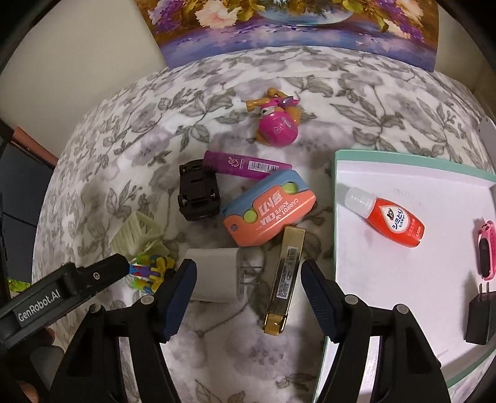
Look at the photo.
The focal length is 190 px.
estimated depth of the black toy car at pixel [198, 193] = 14.8 centimeters
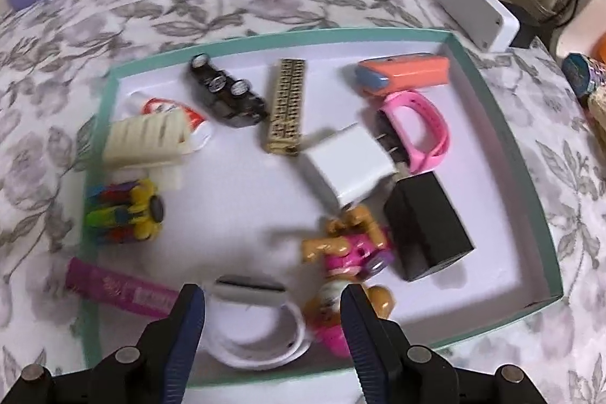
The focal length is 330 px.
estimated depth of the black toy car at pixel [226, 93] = 20.6 centimeters
